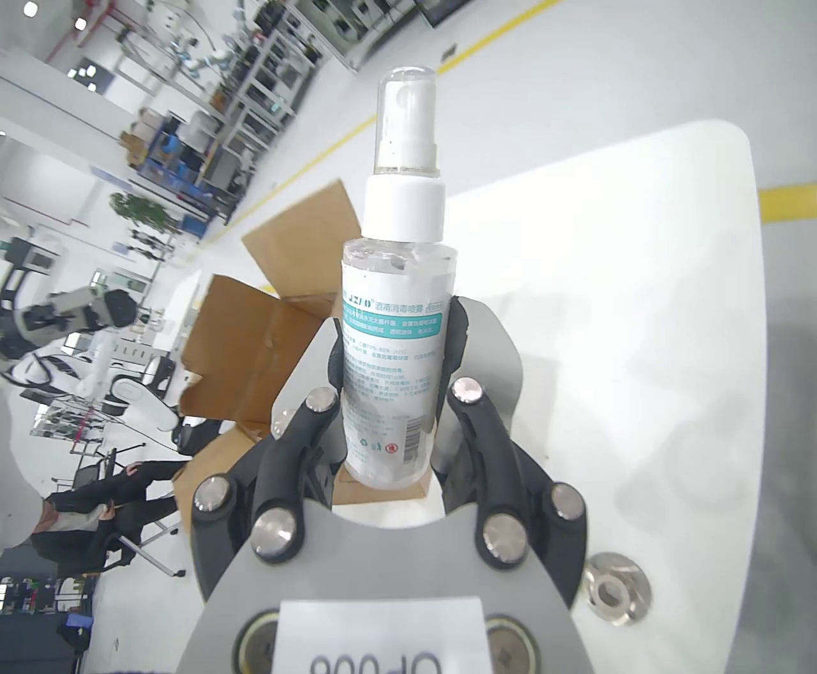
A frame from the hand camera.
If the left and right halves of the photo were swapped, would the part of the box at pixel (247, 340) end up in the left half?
no
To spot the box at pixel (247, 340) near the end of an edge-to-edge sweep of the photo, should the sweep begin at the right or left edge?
right
